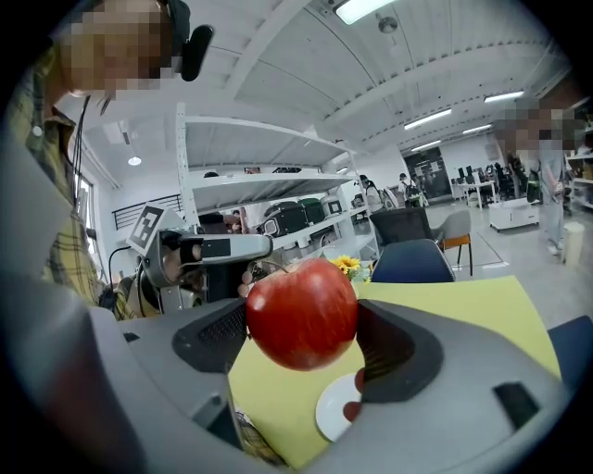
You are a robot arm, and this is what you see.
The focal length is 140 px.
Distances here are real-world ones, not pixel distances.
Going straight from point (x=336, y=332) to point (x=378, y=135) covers 480 cm.
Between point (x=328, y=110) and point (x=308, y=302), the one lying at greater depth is point (x=328, y=110).
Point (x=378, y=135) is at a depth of 322 cm.
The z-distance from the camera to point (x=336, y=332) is 7 cm.
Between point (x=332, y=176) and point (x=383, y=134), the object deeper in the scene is point (x=383, y=134).
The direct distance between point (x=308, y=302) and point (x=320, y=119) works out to 325 cm.
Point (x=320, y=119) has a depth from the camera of 233 cm.
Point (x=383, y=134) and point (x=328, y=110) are 223 cm apart.
